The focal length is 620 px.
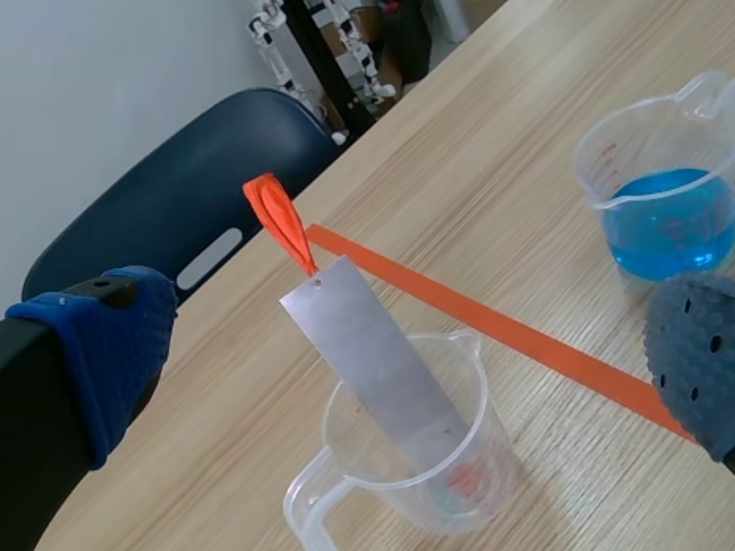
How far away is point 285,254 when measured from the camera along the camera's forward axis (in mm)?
620

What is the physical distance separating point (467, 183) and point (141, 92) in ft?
3.60

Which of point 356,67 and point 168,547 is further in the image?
point 356,67

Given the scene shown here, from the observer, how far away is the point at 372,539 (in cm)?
36.7

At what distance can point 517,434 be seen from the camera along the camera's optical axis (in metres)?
0.37

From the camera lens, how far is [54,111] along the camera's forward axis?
1209 mm

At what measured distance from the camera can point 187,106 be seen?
1.54m

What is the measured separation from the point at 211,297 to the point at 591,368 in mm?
386

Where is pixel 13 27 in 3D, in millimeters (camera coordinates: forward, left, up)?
(1160, 664, 465)

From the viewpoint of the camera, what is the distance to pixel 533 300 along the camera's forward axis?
0.44 meters

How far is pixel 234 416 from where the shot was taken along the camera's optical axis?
49.5cm

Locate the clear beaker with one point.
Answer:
[416, 460]

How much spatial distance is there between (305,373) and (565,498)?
0.23 meters

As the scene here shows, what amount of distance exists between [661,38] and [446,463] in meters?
0.49

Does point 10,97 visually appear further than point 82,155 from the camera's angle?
No

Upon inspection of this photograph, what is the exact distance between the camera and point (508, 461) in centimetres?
33.7

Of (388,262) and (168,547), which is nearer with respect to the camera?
(168,547)

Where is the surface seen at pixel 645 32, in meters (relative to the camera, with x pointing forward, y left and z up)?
(0.606, -0.265, 0.232)
